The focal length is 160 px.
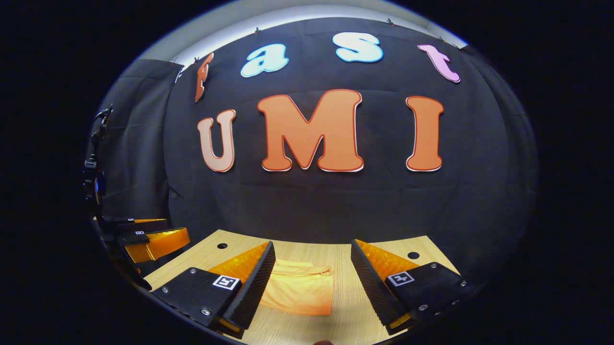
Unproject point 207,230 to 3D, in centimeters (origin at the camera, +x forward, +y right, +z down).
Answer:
(63.0, -52.1, 31.4)

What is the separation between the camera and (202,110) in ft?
1.670

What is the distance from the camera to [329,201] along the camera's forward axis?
0.525 meters

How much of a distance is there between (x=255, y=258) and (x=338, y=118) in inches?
17.32

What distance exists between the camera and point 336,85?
399 millimetres

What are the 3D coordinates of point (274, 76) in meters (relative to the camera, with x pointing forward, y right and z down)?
(0.422, -0.117, -0.398)

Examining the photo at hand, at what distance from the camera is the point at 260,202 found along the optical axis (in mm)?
571

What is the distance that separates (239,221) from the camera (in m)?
0.630

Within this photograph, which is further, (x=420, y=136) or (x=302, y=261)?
(x=302, y=261)

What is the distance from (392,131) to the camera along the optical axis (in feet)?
1.346

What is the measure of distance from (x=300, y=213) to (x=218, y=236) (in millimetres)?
456

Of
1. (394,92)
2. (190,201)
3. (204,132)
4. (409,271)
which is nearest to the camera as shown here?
(409,271)

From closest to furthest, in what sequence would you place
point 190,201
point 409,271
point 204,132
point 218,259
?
point 409,271
point 218,259
point 204,132
point 190,201

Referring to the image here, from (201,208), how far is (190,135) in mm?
410

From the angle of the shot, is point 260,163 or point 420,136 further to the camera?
point 260,163

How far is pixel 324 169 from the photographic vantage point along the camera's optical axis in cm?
48.4

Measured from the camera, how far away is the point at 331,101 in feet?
1.351

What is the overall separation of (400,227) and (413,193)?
0.172 meters

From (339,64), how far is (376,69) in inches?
4.94

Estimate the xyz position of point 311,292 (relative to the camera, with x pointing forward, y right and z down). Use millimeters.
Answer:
(308, 9, 357)

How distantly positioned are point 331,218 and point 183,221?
0.768 meters

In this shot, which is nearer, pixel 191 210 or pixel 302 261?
pixel 302 261

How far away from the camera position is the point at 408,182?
446mm
